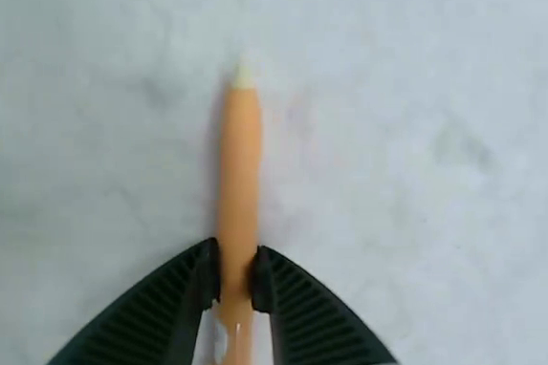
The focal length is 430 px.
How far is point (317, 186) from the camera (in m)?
0.13
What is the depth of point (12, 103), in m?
0.12
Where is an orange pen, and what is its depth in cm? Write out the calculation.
Pixel: (240, 164)
Edge pixels: (217, 239), (257, 241)
Size in the image = √((257 - 217)² + (241 - 239)²) = 40 px
True size ≈ 1.2 cm
Distance = focal length · true size / size in the image = 430 · 1.2 / 40 = 12.9 cm
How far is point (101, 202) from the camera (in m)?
0.13
